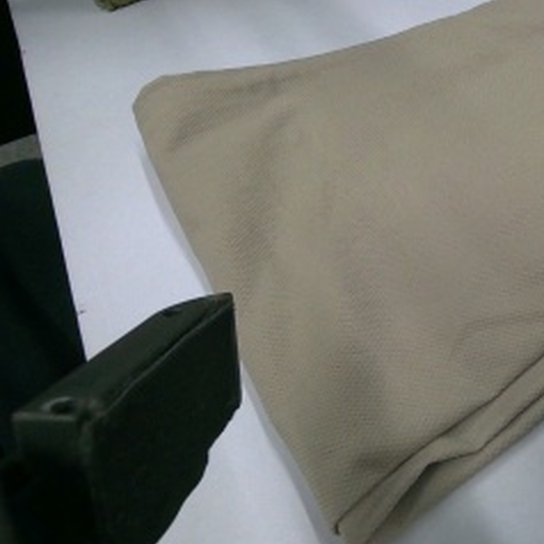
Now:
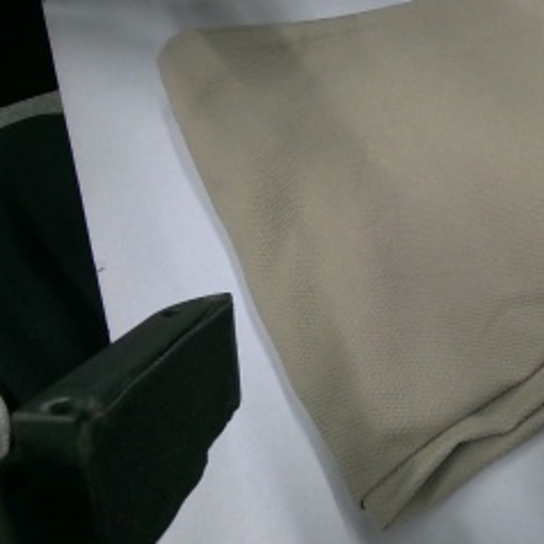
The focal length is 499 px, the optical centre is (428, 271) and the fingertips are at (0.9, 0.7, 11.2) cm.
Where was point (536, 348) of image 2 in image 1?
[501, 368]
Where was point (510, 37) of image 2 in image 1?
[472, 71]
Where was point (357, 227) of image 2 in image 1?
[328, 260]
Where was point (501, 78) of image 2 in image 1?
[464, 110]
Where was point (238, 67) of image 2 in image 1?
[211, 109]
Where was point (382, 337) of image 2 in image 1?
[353, 365]
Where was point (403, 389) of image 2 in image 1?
[374, 415]
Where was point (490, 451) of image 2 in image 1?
[461, 470]
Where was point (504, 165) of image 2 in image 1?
[468, 193]
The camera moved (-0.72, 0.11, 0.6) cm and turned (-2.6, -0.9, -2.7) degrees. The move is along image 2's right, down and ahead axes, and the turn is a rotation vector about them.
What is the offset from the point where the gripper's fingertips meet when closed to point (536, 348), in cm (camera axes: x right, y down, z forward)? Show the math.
In image 1: (501, 368)
Lens distortion: small
Without the rotation = (501, 368) rotated by (2.6, 0.9, 2.7) degrees = (504, 348)
Disparity in x = 504 - 536 = -32 px
Pixels from centre = 504 - 428 = 76 px
Depth = (focal length * move right - pixels from centre * move ahead) / disparity = (499 * (-0.72) - 76 * 0.6) / (-32) = (-359.28 - 45.6) / (-32) = -404.88 / (-32) = 12.7 cm
Right of the camera = (x - centre x) * depth / focal length = (536 - 428) * 12.7 / 499 = 2.7 cm
Down from the camera = (y - centre y) * depth / focal length = (348 - 271) * 12.7 / 499 = 2.0 cm
From the fingertips = (right, down, depth) - fingertips = (2.7, 2.0, 12.7) - (0.9, 0.7, 11.2) = (1.8, 1.3, 1.5) cm
Between the fingers? maybe
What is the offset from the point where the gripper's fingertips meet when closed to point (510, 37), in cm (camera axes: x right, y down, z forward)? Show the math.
In image 1: (472, 71)
Lens distortion: small
Without the rotation = (472, 71) rotated by (2.6, 0.9, 2.7) degrees = (491, 46)
Disparity in x = 491 - 510 = -19 px
Pixels from centre = 491 - 428 = 63 px
Depth = (focal length * move right - pixels from centre * move ahead) / disparity = (499 * (-0.72) - 63 * 0.6) / (-19) = (-359.28 - 37.8) / (-19) = -397.08 / (-19) = 20.9 cm
Right of the camera = (x - centre x) * depth / focal length = (510 - 428) * 20.9 / 499 = 3.4 cm
Down from the camera = (y - centre y) * depth / focal length = (37 - 271) * 20.9 / 499 = -9.8 cm
From the fingertips = (right, down, depth) - fingertips = (3.4, -9.8, 20.9) - (0.9, 0.7, 11.2) = (2.5, -10.5, 9.7) cm
Between the fingers? no
